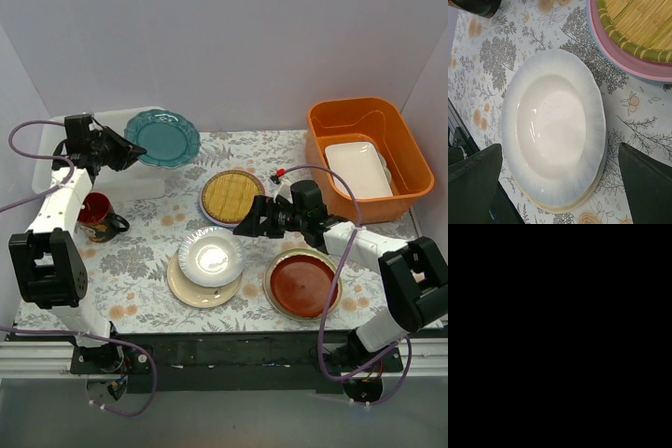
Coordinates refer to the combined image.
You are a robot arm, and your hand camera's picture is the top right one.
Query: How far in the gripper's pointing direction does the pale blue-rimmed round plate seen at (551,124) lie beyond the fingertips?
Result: Around 0.096m to go.
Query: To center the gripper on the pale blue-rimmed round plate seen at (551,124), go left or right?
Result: I'd say left.
